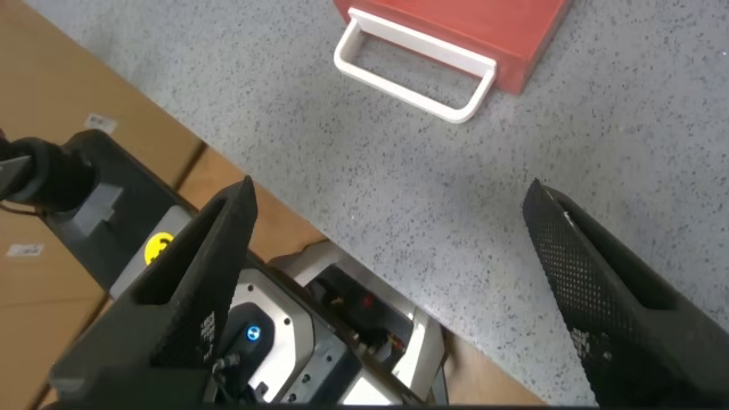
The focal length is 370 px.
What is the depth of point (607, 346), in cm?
8.2
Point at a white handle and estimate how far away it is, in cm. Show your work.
Pixel: (476, 64)
Opposite edges: (401, 98), (425, 34)
Size in pixels = sqrt((425 - 401)^2 + (98 - 34)^2) = 68 px
Actual size ≈ 5.7 cm
Distance = focal length * actual size / size in pixels = 370 * 5.7 / 68 = 31.0 cm
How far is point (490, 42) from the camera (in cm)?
28.5
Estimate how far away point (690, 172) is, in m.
0.294
